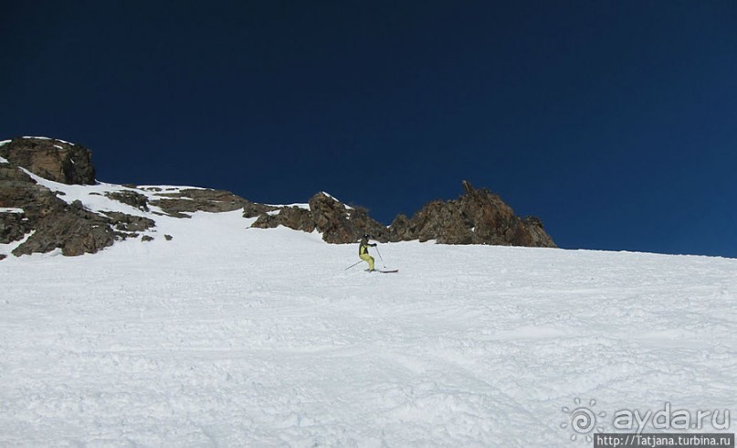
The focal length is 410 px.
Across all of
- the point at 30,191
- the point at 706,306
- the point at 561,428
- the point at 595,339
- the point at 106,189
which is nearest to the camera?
the point at 561,428

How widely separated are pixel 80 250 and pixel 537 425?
115 ft

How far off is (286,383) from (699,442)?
16.8ft

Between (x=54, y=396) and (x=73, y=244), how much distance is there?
3041 cm

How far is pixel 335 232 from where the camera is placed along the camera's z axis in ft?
147

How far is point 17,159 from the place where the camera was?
5431cm

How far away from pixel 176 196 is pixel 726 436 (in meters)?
72.1

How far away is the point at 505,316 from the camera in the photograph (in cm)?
935

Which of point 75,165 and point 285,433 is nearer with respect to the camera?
point 285,433

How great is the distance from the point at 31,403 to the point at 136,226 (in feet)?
123

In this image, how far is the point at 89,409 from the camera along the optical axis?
5.66 m

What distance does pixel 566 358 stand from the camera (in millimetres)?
6508

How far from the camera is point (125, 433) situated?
496cm

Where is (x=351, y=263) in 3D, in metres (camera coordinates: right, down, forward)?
(-0.89, 2.04, 20.98)

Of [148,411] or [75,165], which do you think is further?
[75,165]

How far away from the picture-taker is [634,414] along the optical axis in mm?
4723

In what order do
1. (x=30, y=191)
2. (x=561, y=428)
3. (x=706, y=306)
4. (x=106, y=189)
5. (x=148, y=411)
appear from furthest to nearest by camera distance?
1. (x=106, y=189)
2. (x=30, y=191)
3. (x=706, y=306)
4. (x=148, y=411)
5. (x=561, y=428)

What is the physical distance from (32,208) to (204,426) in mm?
43330

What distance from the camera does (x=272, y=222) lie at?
49406 mm

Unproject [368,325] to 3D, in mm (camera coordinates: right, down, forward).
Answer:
(0, 2354, 9469)

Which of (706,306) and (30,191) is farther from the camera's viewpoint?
(30,191)

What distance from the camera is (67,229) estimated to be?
32625mm

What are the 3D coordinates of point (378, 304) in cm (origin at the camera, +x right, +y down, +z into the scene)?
(28, 227, 1150)
